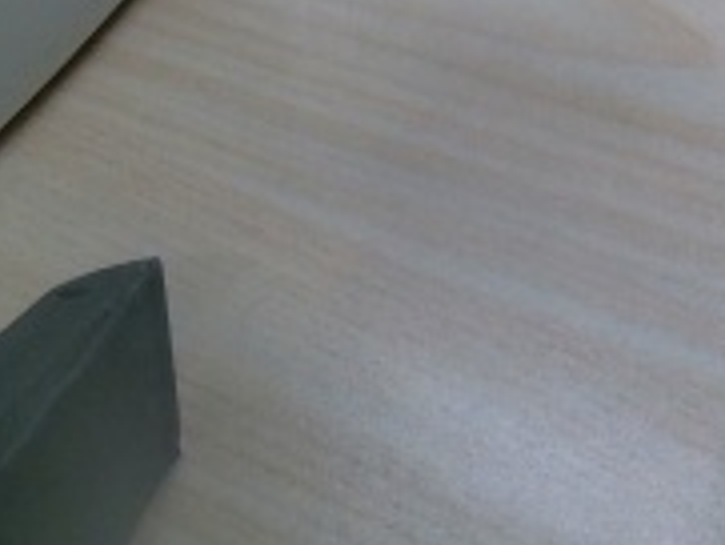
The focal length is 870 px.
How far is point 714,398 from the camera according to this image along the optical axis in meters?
0.11

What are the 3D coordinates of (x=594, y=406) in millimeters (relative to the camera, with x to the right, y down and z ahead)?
(31, 18, 113)

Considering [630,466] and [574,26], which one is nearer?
[630,466]

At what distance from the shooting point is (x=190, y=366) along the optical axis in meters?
0.12

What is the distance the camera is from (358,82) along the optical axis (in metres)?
0.14

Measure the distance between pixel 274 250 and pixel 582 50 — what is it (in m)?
0.06

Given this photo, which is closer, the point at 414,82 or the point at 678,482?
the point at 678,482

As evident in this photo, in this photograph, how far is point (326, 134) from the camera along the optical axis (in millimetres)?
132

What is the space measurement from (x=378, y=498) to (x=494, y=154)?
52 mm

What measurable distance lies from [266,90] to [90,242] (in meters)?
0.04

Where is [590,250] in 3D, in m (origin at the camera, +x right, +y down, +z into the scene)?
(0.033, -0.003, 0.121)

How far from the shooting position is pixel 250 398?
12.0cm

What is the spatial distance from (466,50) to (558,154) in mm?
24

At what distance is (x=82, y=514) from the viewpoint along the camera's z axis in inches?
3.08

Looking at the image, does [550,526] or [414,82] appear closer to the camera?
[550,526]

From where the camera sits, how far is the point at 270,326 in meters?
0.12

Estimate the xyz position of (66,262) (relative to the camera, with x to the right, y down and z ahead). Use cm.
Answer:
(-4.3, -0.2, 13.1)

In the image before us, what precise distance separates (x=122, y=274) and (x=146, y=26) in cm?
6.7

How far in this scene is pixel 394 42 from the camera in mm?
138

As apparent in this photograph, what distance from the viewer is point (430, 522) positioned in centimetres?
11.0

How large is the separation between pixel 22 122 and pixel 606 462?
102mm
